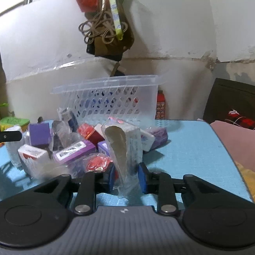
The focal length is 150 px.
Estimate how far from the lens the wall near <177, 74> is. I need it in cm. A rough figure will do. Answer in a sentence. The depth of the wall near <177, 74> is 105cm.
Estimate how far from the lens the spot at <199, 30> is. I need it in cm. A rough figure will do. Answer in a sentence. The depth of the spot at <199, 30> is 92cm.
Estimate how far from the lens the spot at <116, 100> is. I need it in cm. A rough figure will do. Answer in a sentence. The depth of the spot at <116, 100> is 31cm.
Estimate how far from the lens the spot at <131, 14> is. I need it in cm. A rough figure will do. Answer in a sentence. The depth of the spot at <131, 14> is 85cm.
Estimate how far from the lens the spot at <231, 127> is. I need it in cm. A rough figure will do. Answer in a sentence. The depth of the spot at <231, 127> is 65cm.
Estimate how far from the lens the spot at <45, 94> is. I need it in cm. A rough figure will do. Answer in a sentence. The depth of the spot at <45, 94> is 99cm.
